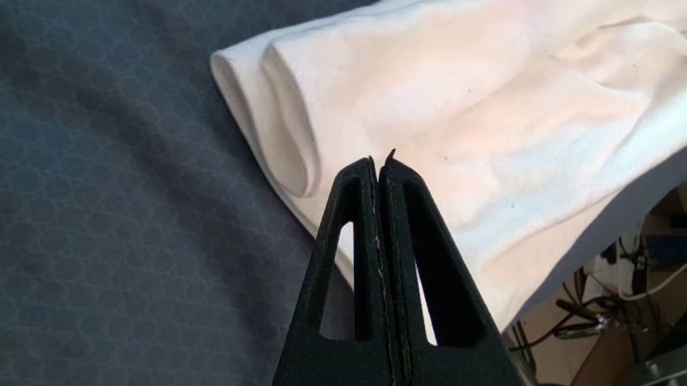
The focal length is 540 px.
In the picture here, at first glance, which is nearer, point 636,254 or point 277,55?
point 277,55

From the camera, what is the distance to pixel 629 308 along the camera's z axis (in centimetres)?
131.8

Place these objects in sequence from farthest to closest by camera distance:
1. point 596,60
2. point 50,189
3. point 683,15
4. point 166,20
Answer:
1. point 683,15
2. point 596,60
3. point 166,20
4. point 50,189

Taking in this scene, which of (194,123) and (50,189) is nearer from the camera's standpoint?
(50,189)

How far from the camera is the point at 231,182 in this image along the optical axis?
17.9 centimetres

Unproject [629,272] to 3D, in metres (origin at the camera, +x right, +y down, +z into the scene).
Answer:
(0.698, 0.194, 1.332)

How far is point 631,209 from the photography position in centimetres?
41.2

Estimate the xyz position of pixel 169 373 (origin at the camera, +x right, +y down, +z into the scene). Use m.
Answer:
(-0.056, 0.058, 0.169)

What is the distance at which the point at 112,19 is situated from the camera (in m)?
0.16

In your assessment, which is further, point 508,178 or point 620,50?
point 620,50

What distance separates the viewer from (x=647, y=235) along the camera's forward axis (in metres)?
1.40

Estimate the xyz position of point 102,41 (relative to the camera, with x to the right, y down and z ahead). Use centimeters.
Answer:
(-7.3, -4.6, 16.1)

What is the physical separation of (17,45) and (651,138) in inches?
13.17

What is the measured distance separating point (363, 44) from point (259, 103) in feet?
0.15

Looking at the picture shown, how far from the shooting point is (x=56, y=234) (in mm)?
150

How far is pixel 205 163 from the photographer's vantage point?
0.17 m

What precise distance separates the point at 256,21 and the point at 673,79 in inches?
12.83

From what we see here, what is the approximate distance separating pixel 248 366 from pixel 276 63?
0.10 metres

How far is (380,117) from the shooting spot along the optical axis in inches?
8.21

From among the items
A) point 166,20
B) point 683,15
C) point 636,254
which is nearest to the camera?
point 166,20

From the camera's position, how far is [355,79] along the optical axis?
19.8cm
